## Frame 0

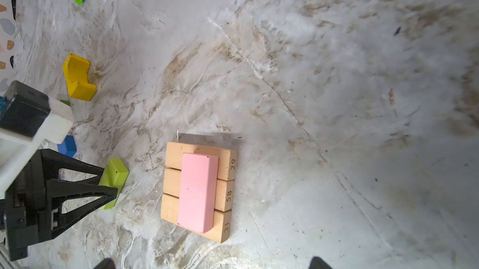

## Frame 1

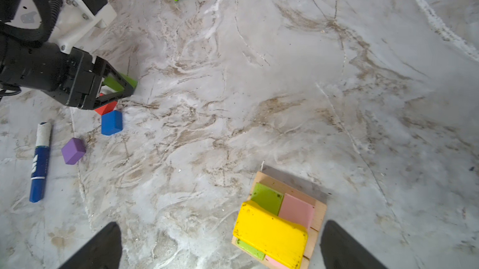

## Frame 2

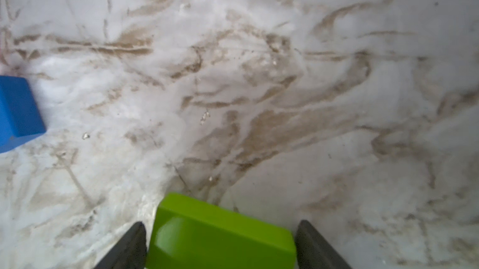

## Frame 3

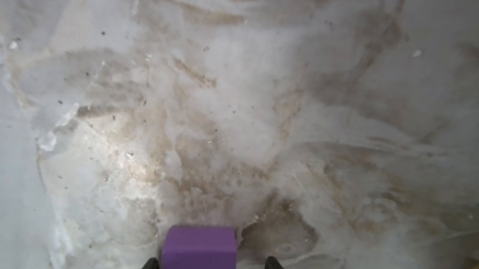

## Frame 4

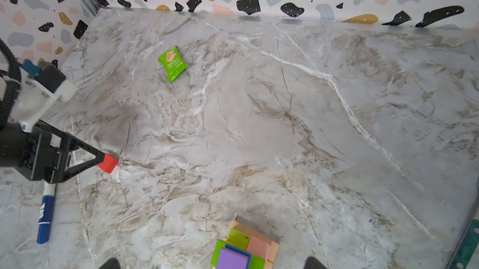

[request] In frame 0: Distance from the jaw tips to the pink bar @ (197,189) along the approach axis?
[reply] 0.077 metres
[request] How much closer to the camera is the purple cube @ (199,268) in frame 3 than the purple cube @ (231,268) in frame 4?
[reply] 0.124 metres
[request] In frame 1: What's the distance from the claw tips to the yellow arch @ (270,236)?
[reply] 0.102 metres
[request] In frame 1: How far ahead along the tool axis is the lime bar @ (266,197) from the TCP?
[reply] 0.092 metres
